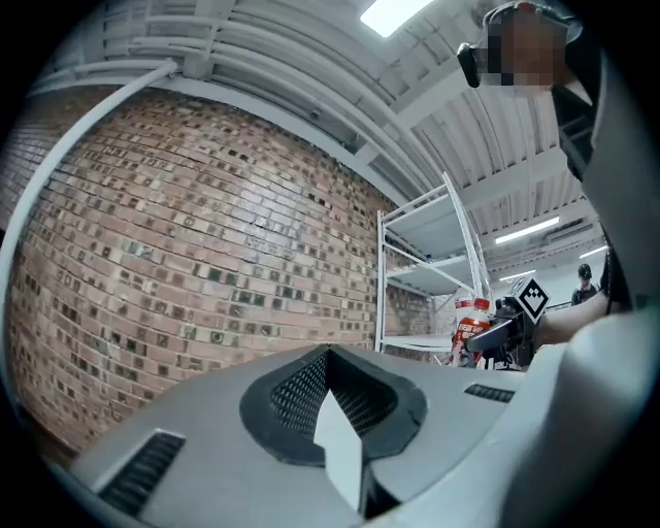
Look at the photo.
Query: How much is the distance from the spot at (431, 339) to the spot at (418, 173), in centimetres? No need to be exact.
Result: 155
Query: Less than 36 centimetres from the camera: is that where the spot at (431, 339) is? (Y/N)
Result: N.
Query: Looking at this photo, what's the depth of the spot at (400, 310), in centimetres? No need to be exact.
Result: 119
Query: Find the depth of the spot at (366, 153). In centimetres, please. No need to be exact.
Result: 134
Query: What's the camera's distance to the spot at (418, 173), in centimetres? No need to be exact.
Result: 137
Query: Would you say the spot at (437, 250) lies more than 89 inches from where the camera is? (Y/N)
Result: N.
